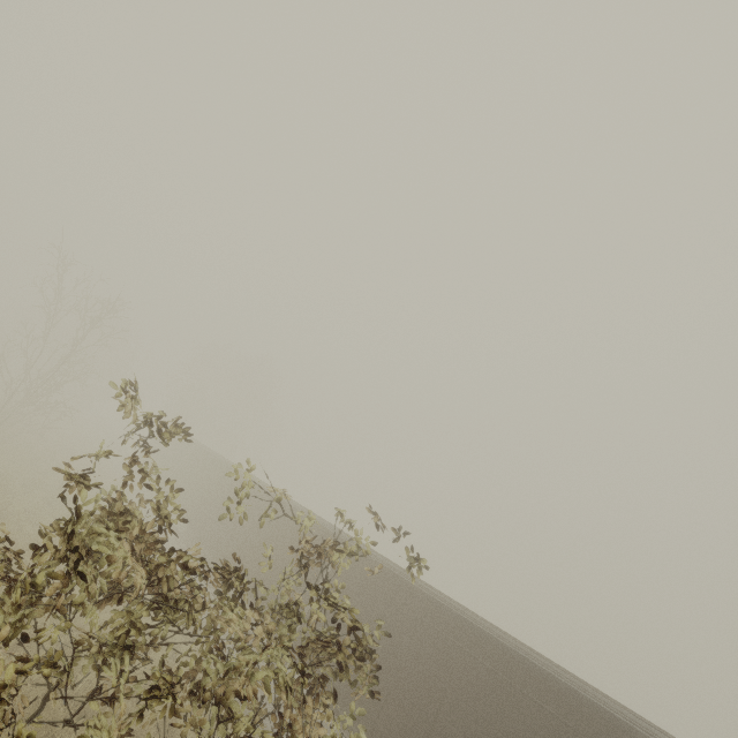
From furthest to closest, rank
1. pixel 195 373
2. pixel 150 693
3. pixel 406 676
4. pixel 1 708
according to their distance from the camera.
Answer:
pixel 195 373, pixel 406 676, pixel 150 693, pixel 1 708

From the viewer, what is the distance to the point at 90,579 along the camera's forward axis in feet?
9.67

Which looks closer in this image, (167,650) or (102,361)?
(167,650)

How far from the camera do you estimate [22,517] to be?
13070mm

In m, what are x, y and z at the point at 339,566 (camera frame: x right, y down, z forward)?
(-0.39, 2.63, 4.91)

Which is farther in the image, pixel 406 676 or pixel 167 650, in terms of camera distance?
pixel 406 676

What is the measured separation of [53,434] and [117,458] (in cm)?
751

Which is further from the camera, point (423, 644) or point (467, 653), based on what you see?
point (423, 644)

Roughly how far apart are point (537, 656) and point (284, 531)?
1010cm

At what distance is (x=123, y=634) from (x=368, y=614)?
927cm

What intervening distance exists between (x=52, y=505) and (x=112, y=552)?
1810 cm

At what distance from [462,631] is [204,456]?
2020 cm

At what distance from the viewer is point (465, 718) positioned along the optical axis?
26.9 feet

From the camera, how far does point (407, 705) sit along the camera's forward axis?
9000 mm

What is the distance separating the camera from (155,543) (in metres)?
3.60

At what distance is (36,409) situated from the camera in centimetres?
1988

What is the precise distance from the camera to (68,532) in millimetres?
2924

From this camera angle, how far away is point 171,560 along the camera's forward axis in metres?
3.55

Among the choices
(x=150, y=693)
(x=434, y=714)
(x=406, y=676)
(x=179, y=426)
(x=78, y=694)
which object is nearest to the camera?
(x=150, y=693)

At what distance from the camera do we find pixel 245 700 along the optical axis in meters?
3.13
